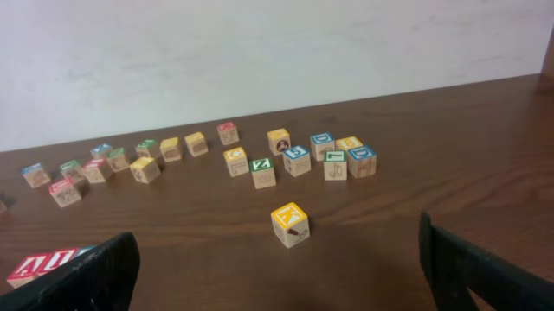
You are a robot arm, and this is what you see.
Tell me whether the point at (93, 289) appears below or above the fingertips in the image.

below

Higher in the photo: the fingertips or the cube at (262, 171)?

the cube at (262, 171)

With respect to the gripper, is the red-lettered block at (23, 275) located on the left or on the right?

left

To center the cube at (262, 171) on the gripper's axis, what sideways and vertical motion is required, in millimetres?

left by 18, down by 109

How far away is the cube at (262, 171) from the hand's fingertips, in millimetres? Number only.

288

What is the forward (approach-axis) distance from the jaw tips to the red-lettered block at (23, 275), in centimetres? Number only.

12.9

